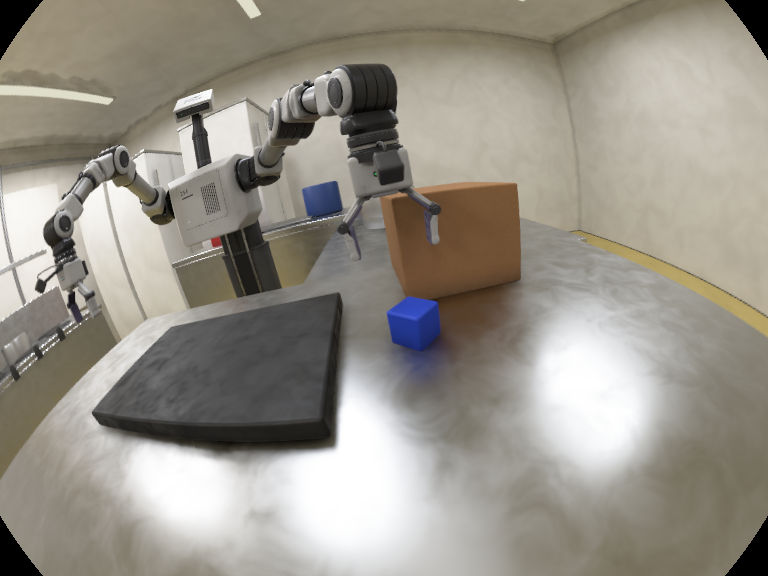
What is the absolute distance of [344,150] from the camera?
10.144 ft

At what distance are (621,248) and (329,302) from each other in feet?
13.196

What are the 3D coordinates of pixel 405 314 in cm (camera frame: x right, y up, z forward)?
(2.6, -3.2, 32.2)

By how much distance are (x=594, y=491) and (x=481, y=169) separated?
12.542 feet

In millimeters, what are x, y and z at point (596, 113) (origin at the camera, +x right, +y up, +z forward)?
(3052, 2507, 2417)

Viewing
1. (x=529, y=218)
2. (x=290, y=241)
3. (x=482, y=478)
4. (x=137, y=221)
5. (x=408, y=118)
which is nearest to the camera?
(x=482, y=478)

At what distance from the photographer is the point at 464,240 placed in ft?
1.383

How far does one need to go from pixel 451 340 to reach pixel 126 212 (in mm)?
3220

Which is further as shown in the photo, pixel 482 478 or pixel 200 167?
pixel 200 167

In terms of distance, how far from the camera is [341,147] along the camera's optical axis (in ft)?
10.085

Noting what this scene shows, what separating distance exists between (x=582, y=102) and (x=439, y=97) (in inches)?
90.60

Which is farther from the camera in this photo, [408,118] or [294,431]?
[408,118]

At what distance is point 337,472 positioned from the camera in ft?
0.614

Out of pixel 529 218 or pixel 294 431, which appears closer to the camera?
pixel 294 431

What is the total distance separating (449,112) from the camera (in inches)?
116.95

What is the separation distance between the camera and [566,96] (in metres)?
2.834

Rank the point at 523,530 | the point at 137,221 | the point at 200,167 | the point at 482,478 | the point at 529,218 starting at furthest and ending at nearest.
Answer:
1. the point at 529,218
2. the point at 137,221
3. the point at 200,167
4. the point at 482,478
5. the point at 523,530

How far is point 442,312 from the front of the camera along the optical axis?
0.410 meters

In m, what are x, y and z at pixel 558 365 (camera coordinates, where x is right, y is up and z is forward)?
(0.193, -0.086, 0.246)

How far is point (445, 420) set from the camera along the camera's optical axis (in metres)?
0.223

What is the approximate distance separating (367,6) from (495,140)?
2.442 meters

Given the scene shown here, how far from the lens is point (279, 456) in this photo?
0.206 metres

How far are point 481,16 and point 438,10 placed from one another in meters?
0.626
